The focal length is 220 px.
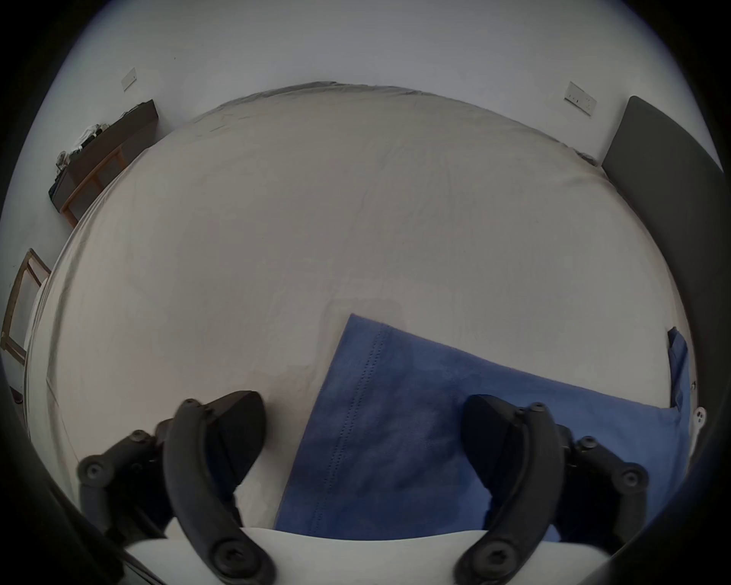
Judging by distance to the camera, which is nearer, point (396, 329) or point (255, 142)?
point (396, 329)

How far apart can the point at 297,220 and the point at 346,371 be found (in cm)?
11.9

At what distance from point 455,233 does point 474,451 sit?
0.477 feet

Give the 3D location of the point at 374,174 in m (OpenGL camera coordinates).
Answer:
(0.008, 0.117, -0.193)

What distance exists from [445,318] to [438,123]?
1.283ft

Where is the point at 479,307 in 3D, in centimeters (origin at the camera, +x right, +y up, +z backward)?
(7.1, -0.9, -12.4)

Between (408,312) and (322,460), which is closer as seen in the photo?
(322,460)

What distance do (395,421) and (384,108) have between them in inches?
20.67

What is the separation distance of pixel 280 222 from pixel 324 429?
14.6cm

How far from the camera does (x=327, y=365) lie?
0.106 m

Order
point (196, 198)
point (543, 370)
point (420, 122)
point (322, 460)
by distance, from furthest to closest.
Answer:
point (420, 122)
point (196, 198)
point (543, 370)
point (322, 460)

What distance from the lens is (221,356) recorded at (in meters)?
0.105

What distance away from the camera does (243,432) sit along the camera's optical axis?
6.7cm

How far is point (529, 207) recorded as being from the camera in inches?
7.34

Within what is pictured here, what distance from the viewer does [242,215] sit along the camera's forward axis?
0.163 m

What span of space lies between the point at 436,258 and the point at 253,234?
0.139 metres

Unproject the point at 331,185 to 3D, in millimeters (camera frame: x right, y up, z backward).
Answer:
(-31, 100, -182)

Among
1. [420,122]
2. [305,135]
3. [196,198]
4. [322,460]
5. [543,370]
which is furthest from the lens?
[420,122]

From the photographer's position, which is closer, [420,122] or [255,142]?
[255,142]

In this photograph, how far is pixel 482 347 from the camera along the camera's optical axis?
112mm

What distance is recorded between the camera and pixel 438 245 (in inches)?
5.84

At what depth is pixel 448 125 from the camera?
30.8 centimetres

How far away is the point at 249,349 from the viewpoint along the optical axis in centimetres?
10.8
